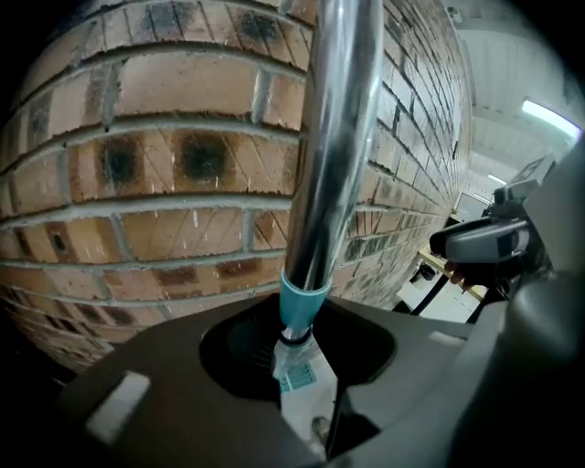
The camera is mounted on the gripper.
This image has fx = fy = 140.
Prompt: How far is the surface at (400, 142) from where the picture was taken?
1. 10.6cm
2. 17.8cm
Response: 2. 17.8cm

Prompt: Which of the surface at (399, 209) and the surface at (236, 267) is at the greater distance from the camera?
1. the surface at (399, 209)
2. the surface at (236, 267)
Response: 1. the surface at (399, 209)

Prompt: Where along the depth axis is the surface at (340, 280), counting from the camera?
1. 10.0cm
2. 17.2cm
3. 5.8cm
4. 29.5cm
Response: 4. 29.5cm

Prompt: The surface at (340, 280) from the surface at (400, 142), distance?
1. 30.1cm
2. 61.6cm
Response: 1. 30.1cm

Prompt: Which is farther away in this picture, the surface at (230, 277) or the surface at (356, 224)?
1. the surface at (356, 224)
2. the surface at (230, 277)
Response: 1. the surface at (356, 224)

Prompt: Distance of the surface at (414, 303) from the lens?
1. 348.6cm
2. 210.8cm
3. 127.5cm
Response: 3. 127.5cm

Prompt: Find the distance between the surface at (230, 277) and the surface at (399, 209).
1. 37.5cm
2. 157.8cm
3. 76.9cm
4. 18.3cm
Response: 1. 37.5cm

